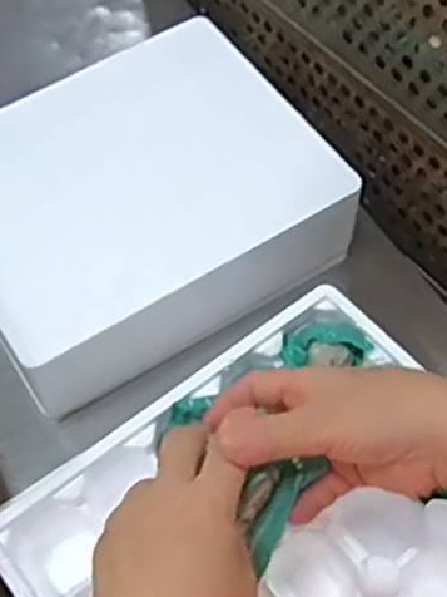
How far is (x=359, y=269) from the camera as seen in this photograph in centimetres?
69.4

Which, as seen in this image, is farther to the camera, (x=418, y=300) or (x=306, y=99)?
(x=306, y=99)

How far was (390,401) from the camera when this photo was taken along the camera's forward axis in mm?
376

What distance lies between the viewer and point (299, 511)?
0.415 m

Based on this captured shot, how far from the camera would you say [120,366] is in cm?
65.0

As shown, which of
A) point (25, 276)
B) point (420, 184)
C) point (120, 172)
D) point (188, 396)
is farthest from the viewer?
point (420, 184)

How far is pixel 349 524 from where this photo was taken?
1.766ft

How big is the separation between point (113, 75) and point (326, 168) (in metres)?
0.204

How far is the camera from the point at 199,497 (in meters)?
0.364

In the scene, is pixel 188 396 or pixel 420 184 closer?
pixel 188 396

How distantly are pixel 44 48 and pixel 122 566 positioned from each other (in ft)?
2.193

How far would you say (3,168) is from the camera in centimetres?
63.9

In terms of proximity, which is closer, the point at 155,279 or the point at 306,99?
the point at 155,279

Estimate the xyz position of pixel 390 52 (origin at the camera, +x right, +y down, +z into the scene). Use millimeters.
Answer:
(137, -202, 688)

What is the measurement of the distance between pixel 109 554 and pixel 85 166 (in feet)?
1.216

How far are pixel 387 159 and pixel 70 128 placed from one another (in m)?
0.290

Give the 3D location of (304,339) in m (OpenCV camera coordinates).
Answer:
(0.054, 0.028, 0.548)

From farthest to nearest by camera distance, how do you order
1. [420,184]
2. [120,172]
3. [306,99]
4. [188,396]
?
[306,99]
[420,184]
[120,172]
[188,396]

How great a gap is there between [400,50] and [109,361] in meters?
0.343

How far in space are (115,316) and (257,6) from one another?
1.280 ft

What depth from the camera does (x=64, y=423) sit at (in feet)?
2.041

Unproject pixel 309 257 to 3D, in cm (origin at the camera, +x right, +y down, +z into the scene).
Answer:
(7.1, -3.3, 67.7)

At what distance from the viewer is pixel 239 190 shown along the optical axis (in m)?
0.641
